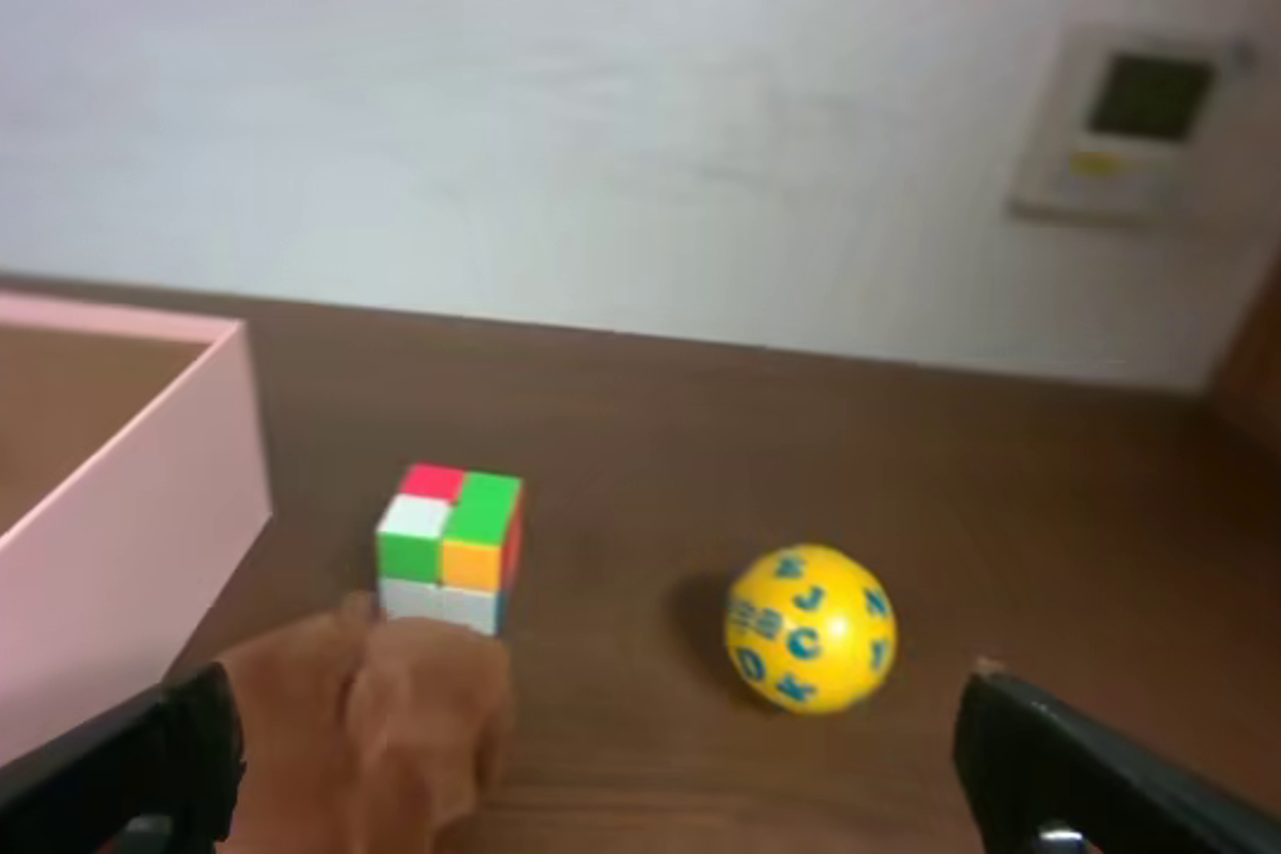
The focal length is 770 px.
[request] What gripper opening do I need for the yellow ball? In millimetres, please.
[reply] 62 millimeters
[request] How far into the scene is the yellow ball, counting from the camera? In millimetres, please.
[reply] 276 millimeters
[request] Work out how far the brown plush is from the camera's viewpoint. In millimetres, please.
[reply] 211 millimeters
